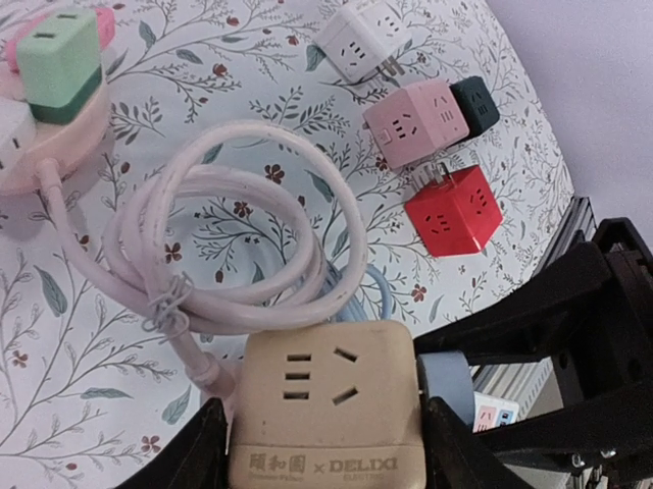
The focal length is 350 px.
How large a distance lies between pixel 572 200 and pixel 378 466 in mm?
682

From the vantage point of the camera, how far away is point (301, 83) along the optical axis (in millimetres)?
272

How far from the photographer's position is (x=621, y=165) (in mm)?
501

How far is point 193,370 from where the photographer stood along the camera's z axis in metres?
0.095

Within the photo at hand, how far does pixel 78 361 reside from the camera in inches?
6.79

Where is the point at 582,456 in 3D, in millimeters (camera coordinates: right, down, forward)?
(96, 81, 87)

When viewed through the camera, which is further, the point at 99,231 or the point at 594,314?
the point at 99,231

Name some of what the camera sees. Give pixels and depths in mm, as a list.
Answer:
- beige plastic cube socket [323,402]: 90 mm

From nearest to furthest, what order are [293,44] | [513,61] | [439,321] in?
[293,44] < [439,321] < [513,61]

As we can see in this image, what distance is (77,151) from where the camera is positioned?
0.154 meters

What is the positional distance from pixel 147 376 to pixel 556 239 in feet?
1.893

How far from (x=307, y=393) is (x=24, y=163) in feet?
0.556

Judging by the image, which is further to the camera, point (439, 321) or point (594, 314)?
point (439, 321)

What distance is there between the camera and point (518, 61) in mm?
502

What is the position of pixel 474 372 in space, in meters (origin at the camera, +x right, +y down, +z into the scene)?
(0.170, 0.149, 0.346)

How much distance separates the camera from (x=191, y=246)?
0.218 metres

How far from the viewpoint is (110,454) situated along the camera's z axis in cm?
17.1

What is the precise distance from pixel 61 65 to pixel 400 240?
0.916 feet
